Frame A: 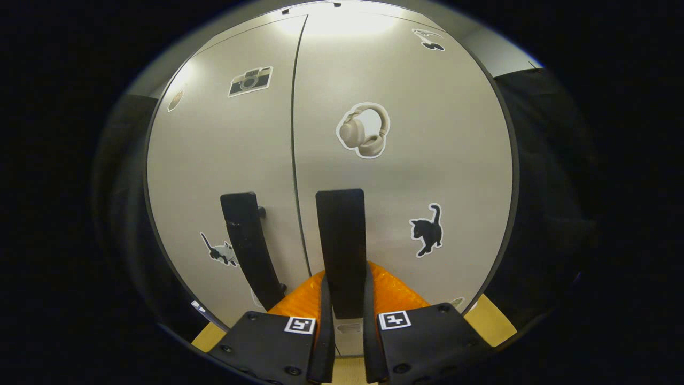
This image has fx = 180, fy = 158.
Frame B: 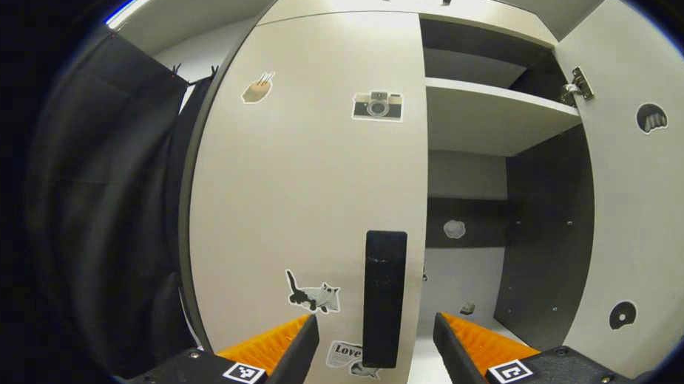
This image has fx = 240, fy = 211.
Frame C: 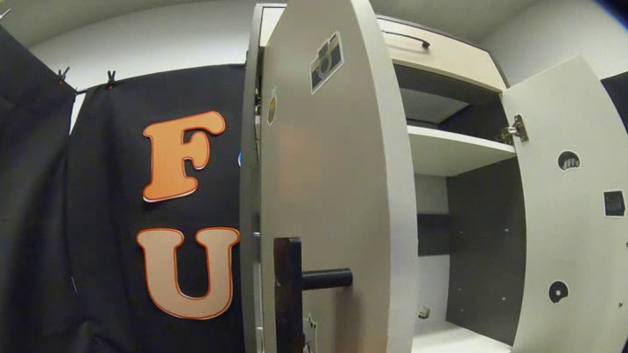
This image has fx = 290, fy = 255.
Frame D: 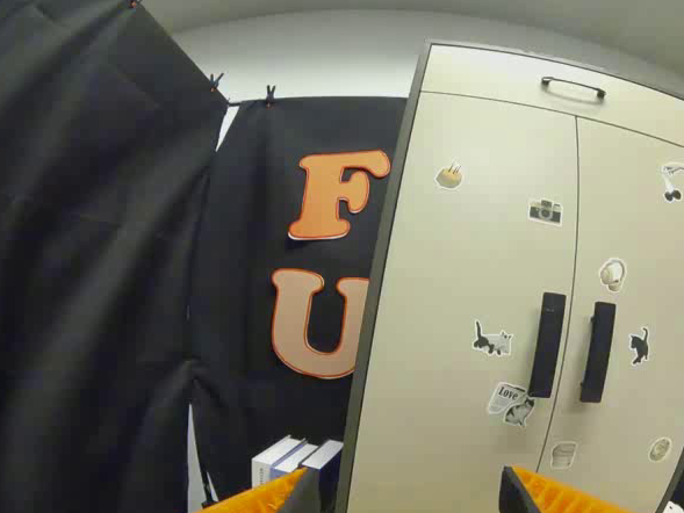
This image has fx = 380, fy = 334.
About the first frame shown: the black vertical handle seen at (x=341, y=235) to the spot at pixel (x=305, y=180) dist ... 6.3 centimetres
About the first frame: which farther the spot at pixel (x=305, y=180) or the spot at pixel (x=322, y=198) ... the spot at pixel (x=305, y=180)
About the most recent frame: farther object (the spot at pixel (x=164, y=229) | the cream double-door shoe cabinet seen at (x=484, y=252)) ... the spot at pixel (x=164, y=229)
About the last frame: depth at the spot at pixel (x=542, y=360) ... 36.6 centimetres
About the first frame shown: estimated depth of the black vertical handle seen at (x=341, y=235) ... 11.4 centimetres
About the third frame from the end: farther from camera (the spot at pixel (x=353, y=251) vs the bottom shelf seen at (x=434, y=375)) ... the bottom shelf seen at (x=434, y=375)
